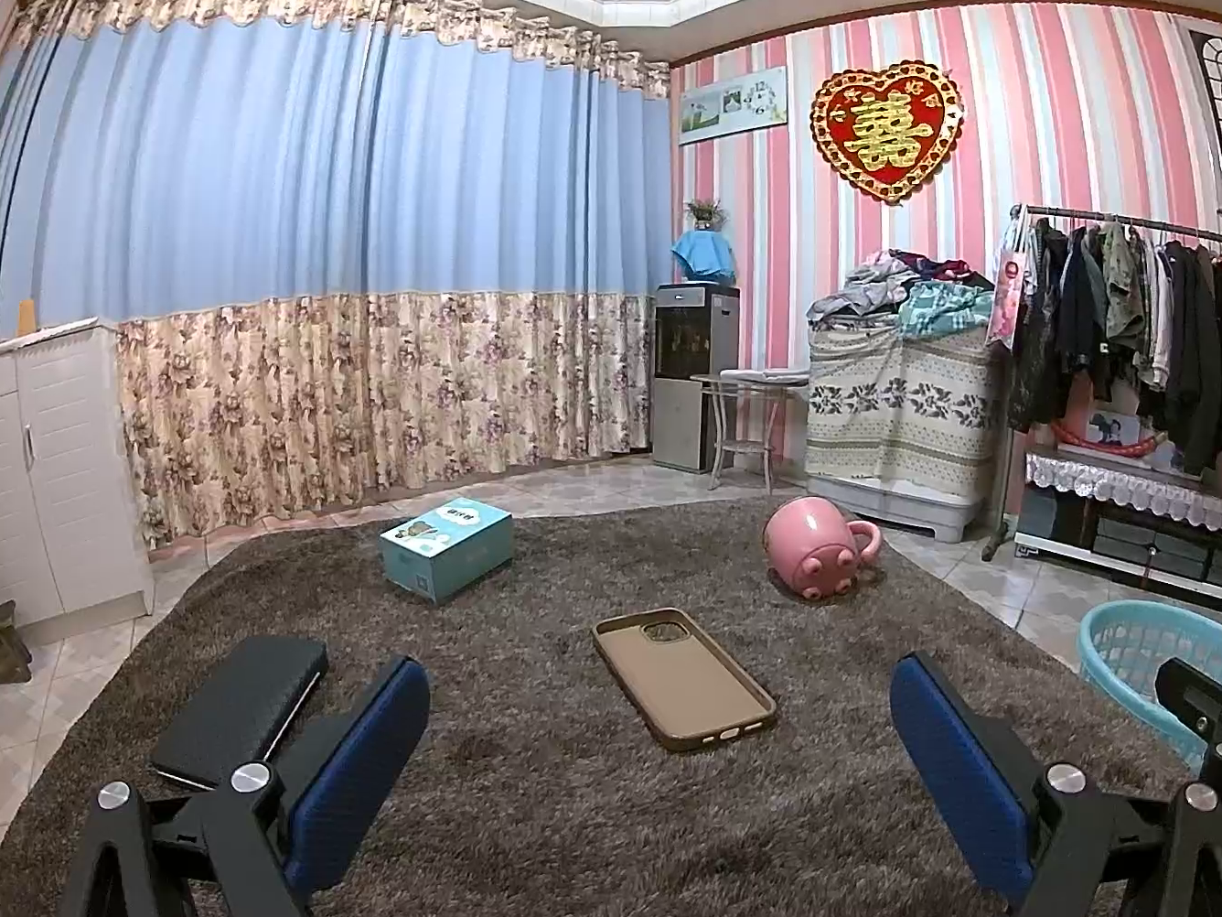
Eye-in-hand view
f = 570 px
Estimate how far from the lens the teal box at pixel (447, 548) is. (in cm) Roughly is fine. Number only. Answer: 46
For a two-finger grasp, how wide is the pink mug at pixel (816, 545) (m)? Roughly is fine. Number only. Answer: 0.10
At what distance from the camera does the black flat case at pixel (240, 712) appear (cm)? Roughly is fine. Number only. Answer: 26
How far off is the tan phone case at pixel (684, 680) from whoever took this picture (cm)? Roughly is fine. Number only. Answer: 36
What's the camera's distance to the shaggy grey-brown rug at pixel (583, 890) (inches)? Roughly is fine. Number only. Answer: 8
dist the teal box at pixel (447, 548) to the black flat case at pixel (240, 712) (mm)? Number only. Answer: 230
